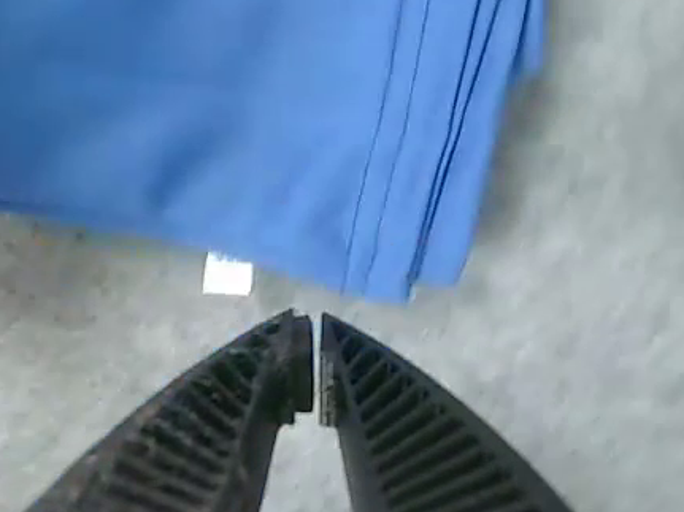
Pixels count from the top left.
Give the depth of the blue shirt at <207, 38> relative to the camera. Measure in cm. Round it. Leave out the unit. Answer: 20
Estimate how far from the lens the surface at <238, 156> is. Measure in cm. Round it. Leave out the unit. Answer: 21
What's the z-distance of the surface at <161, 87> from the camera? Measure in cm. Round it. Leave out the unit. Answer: 21
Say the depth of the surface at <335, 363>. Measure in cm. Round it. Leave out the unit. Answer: 12
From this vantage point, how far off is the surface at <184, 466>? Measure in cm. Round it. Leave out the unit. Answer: 10
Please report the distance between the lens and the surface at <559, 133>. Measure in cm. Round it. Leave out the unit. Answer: 21
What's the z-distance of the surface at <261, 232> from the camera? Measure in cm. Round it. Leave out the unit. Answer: 22
